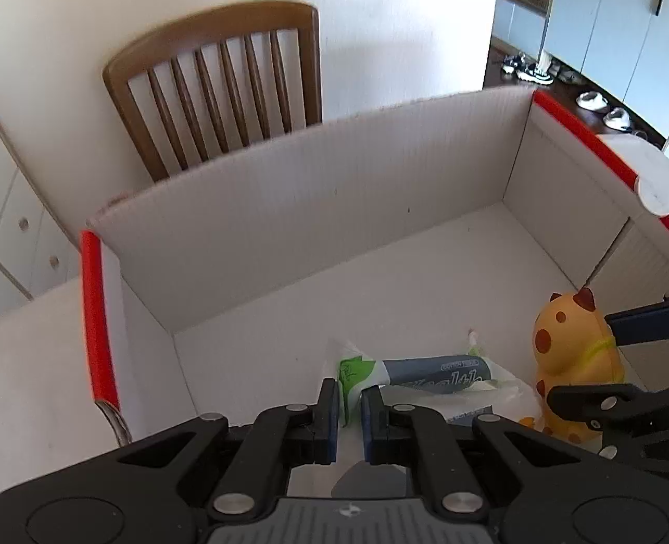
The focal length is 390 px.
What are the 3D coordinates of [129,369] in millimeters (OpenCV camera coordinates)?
(-83, 38, 138)

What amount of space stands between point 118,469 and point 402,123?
0.20 m

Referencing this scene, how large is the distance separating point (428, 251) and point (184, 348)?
180mm

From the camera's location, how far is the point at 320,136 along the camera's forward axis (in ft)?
0.61

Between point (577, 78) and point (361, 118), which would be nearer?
point (361, 118)

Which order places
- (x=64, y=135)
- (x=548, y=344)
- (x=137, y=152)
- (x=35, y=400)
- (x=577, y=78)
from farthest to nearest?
(x=577, y=78) → (x=137, y=152) → (x=64, y=135) → (x=35, y=400) → (x=548, y=344)

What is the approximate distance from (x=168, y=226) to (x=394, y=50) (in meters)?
0.93

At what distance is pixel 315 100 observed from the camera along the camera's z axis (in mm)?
840

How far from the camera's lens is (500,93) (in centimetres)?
20.6

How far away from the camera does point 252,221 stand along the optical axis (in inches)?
8.13

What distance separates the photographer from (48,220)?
76.5 centimetres

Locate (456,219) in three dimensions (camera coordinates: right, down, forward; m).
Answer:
(0.093, -0.041, 0.287)

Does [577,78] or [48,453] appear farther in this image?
[577,78]

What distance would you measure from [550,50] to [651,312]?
2.51m

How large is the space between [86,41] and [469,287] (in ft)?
2.74

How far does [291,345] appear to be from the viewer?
9.27 inches

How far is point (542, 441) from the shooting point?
74 millimetres

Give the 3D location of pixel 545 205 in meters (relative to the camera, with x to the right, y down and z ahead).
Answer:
(0.150, -0.050, 0.247)

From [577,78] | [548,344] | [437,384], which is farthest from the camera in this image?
[577,78]

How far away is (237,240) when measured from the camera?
211mm

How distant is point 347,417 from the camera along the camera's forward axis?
0.14 metres

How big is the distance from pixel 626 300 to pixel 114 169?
99.9 cm

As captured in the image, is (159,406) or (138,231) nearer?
(159,406)
